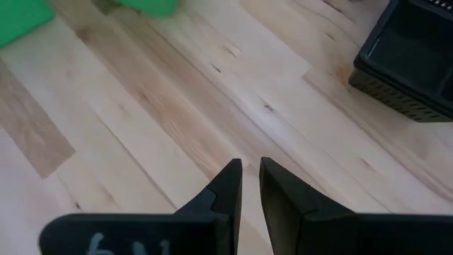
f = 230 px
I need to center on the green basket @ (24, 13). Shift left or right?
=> left
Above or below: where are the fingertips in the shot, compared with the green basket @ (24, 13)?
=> below
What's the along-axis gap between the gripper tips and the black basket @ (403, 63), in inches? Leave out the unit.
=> 5
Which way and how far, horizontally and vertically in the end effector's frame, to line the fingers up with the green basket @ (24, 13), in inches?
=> left by 10, up by 4
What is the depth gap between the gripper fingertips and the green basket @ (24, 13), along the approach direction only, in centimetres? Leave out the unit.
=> 22
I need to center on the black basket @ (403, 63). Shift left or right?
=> right
